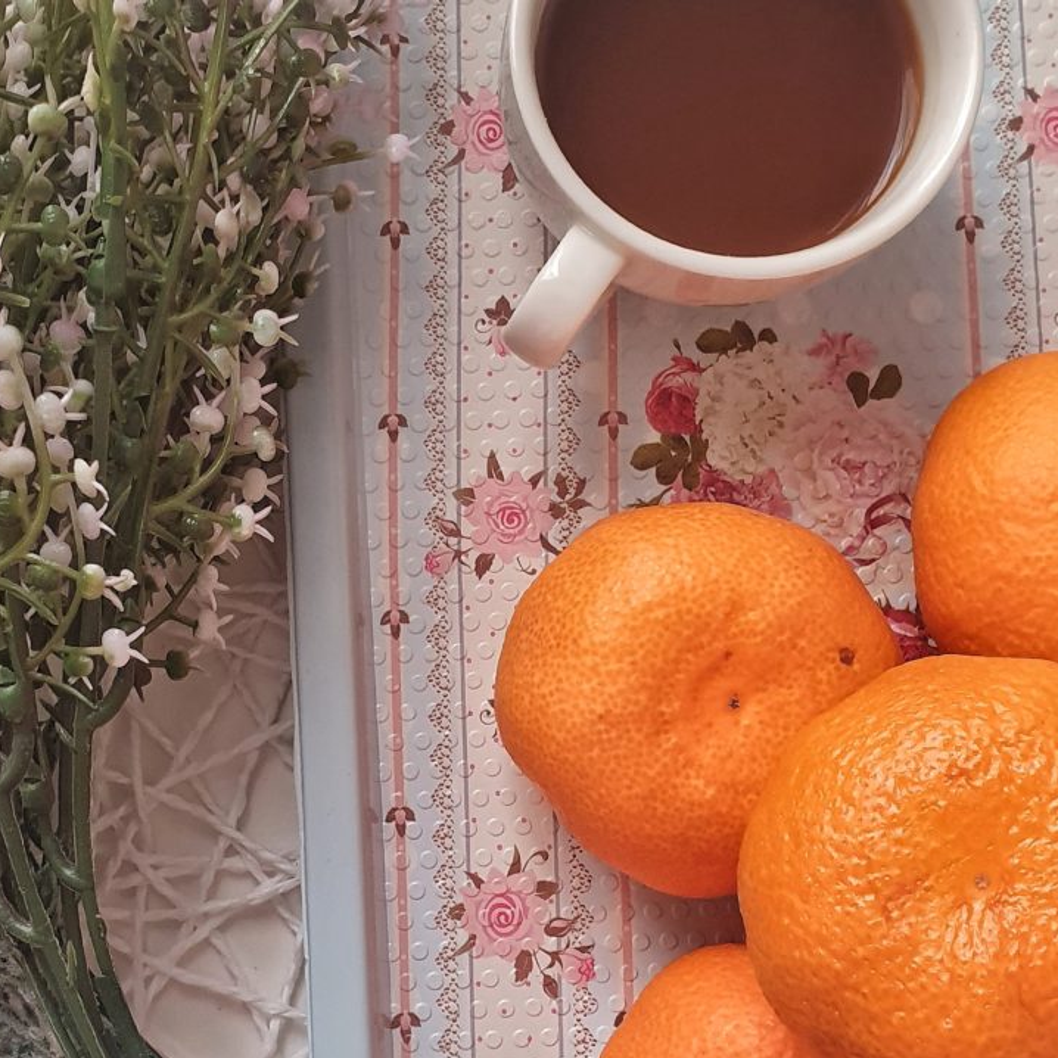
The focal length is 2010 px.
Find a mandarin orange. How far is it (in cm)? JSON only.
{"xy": [678, 680], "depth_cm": 33.7}
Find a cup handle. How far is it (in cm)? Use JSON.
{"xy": [563, 296], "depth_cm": 33.5}
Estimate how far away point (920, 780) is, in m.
0.311
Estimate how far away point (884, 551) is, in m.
0.380
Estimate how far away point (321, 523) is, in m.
0.371
